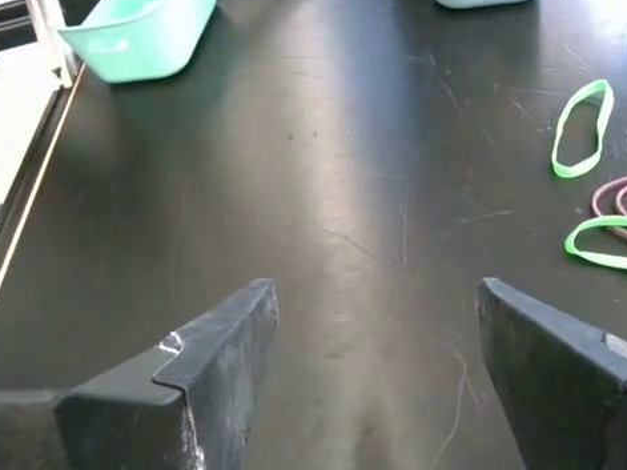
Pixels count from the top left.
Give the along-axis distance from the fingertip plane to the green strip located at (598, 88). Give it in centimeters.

19.6

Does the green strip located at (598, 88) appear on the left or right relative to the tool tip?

right

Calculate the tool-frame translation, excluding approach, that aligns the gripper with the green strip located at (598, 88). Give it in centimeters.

right 15.1, then up 4.4

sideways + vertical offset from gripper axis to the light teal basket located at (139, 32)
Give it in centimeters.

left 17.2, then up 8.2

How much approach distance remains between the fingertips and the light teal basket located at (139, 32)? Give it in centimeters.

27.5

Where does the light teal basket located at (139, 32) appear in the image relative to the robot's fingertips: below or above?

above

